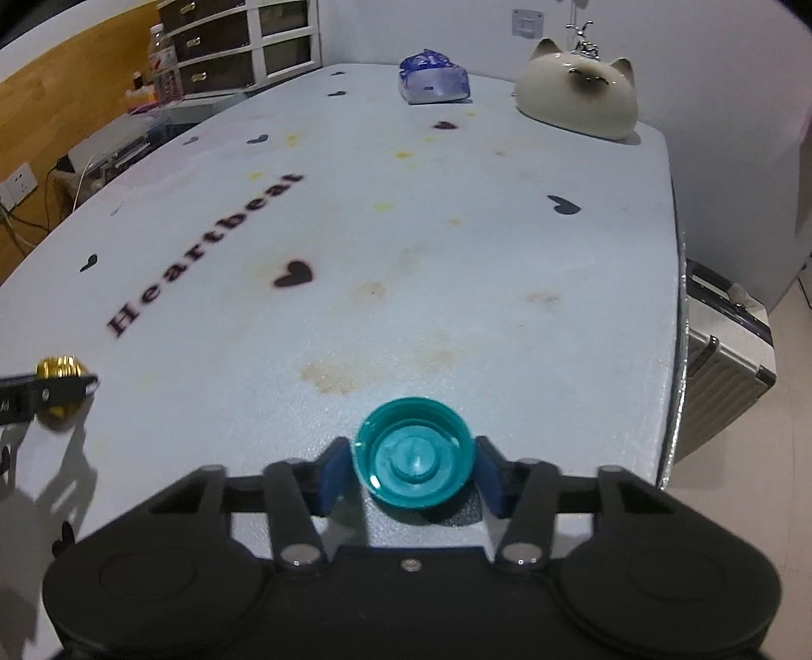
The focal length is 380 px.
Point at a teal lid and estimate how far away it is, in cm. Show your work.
Position in the image: (412, 450)
Edges: (372, 494), (454, 412)
Apparent size = sqrt((454 - 372)^2 + (494 - 412)^2) = 116 px
Physical size: about 4.3 cm
Distance from the camera = focal length * physical size / apparent size = 380 * 4.3 / 116 = 14.1 cm
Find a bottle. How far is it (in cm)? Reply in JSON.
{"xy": [167, 95], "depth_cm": 59.5}
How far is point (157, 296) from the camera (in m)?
0.234
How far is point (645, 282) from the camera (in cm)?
23.6
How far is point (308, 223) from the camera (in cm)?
27.4
